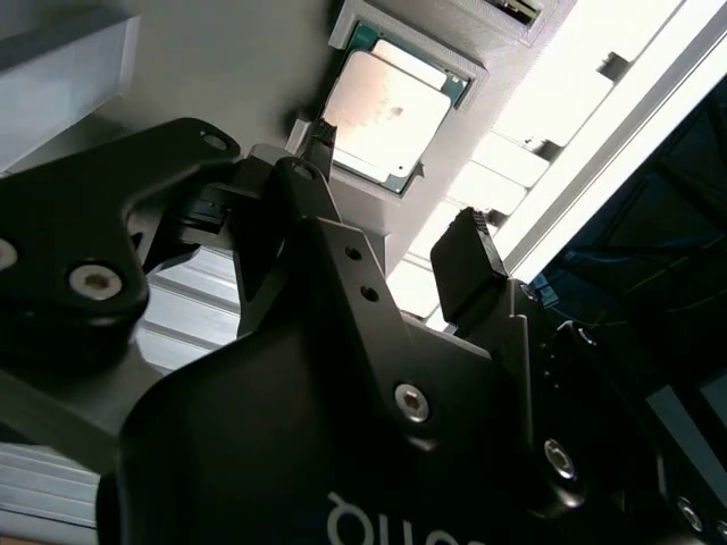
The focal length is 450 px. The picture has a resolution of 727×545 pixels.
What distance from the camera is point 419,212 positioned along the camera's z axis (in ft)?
0.714

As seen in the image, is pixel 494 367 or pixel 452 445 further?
pixel 494 367

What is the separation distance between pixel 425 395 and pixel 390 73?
0.422ft

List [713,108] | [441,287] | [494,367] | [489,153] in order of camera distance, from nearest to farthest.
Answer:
1. [494,367]
2. [441,287]
3. [489,153]
4. [713,108]

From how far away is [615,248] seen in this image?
1188 mm

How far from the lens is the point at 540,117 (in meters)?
0.193

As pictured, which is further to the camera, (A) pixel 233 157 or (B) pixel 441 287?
(B) pixel 441 287

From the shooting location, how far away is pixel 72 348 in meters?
0.061

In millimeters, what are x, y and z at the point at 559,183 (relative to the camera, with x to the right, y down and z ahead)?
(94, -41, 212)

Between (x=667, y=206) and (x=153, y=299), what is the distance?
4.084 feet

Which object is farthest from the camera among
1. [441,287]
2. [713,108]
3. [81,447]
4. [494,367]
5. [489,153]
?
[713,108]

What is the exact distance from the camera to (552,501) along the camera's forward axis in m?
0.069

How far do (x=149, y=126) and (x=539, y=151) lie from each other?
172 millimetres

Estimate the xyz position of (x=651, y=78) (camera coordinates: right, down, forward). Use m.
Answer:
(0.119, -0.078, 0.182)

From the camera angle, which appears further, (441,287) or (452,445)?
(441,287)

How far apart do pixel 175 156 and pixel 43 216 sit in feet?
0.109

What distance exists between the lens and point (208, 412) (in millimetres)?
60

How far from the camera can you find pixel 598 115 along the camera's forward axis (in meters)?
0.192

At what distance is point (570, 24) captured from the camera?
170mm

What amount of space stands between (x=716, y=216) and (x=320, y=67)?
1.325 metres

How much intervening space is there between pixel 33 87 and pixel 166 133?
0.057m

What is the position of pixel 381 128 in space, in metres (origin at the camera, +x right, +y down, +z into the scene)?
(0.008, -0.055, 0.175)

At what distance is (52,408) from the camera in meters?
0.060
